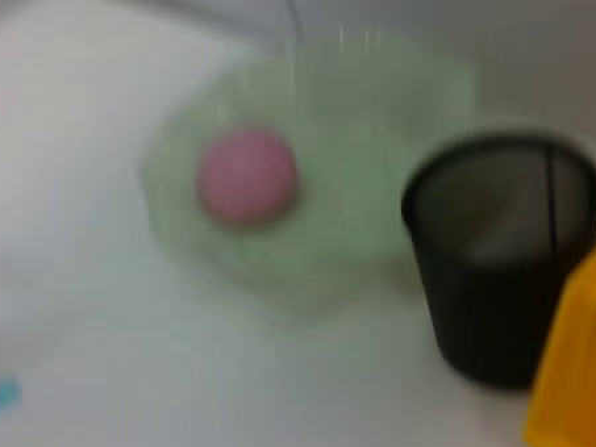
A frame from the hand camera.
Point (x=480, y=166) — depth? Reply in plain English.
Maybe 37.8 cm.

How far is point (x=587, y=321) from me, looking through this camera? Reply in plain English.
The camera is 28.3 cm from point (x=587, y=321).

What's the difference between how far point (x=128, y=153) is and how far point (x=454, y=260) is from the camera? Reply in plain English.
28.0 cm farther.

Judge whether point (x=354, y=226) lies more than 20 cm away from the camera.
Yes.

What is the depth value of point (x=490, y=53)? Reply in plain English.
Looks like 49.6 cm.

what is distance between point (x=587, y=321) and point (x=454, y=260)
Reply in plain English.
Looks like 6.0 cm.

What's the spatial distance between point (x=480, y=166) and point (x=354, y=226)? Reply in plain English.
Roughly 11.9 cm.

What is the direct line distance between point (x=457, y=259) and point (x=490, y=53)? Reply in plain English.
Estimated: 21.6 cm.

